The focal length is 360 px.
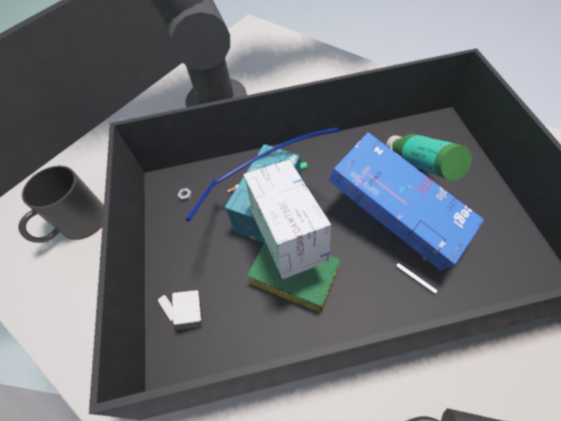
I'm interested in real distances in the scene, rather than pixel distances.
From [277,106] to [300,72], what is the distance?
0.23 metres

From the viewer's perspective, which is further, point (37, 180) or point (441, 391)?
point (37, 180)

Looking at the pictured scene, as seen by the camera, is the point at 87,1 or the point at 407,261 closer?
the point at 407,261

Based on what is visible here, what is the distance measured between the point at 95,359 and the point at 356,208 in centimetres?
40.4

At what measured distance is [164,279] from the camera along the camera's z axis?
21.21 inches

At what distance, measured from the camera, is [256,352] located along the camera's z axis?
47.2 cm

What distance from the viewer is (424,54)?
6.675 ft

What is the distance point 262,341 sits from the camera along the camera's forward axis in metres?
0.48

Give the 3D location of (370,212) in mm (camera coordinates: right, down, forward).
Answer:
(125, 3, 495)

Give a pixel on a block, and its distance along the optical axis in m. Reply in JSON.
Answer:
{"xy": [186, 310], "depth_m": 0.479}

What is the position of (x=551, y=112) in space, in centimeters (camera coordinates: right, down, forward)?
(131.4, -47.5, 172.2)

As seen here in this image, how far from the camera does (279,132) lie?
0.64m

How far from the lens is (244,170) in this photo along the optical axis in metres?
0.64

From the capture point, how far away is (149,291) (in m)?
0.53

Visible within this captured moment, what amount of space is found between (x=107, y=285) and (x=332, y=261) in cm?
28.2

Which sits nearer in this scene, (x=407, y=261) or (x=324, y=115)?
(x=407, y=261)

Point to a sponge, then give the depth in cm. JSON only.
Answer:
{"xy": [298, 285], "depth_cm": 48.2}

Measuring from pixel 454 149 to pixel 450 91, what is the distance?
226 millimetres

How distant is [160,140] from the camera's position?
0.60 m

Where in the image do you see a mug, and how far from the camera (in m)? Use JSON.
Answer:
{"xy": [65, 212], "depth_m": 0.534}
